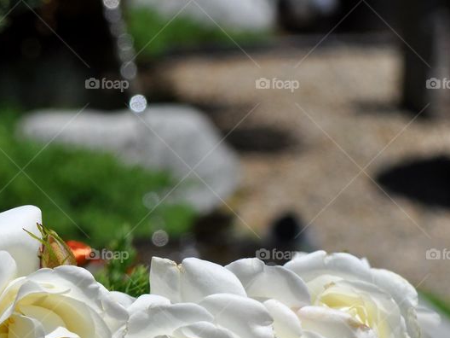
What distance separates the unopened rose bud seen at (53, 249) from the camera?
roughly 46.1 cm
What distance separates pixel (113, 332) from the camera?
roughly 45.5 cm
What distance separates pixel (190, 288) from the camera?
roughly 46.1 cm
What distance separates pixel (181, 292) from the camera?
roughly 46.3 cm
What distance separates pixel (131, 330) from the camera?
roughly 45.7 cm
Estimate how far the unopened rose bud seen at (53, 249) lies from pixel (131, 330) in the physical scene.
roughly 4.1 cm
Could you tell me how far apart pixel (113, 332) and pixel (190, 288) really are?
roughly 3.3 cm
